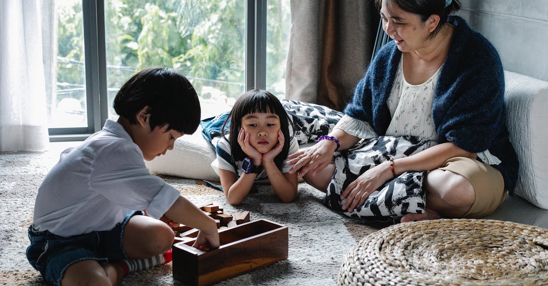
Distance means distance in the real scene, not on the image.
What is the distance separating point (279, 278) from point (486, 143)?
0.82 m

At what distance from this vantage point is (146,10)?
10.6 feet

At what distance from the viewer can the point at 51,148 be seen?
2.94 m

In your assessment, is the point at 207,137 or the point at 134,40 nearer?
the point at 207,137

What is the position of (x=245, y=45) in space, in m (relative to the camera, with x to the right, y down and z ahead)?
(-0.18, -0.63, 3.44)

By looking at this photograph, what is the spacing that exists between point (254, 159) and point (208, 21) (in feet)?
5.42

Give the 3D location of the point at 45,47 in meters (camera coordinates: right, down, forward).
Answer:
(-1.28, -0.54, 3.00)

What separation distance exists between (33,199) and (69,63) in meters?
1.35

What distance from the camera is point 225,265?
135cm

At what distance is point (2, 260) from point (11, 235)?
0.20 meters

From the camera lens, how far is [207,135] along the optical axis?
8.09ft

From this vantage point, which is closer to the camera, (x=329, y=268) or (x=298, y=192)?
(x=329, y=268)

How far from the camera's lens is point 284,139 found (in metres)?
1.99

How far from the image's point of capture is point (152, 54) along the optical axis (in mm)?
3301

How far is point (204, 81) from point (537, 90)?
7.12 feet

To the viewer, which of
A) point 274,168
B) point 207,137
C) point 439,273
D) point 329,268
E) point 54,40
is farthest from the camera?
point 54,40

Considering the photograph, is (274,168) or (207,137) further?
(207,137)

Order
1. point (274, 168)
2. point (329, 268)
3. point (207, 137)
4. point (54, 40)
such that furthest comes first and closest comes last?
point (54, 40) > point (207, 137) > point (274, 168) > point (329, 268)

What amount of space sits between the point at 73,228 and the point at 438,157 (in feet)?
3.74

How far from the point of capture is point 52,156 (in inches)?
108

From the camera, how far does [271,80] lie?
139 inches

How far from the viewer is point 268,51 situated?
11.4 ft

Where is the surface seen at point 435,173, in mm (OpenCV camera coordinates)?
(530, 100, 1749)
